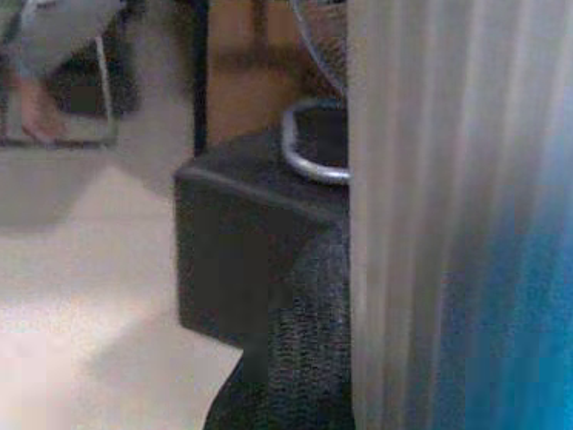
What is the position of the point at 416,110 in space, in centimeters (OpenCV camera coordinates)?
(1.2, -1.0, 5.5)

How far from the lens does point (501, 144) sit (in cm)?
5.0

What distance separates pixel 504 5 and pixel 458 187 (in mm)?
16

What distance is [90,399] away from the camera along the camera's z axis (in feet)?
2.931

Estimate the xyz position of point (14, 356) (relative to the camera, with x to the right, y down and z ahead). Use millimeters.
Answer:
(-379, 199, 936)

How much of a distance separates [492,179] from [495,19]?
13 millimetres

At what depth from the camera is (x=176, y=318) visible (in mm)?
1003

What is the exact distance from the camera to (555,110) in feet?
0.165

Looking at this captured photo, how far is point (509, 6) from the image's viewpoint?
45 millimetres

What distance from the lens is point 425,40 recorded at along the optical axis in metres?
0.051

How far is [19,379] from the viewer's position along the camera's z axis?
911mm

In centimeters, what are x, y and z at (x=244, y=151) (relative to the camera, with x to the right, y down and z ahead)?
(-5.5, -8.6, 85.7)

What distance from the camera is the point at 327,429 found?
58 millimetres

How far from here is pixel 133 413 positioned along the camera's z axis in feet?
2.890
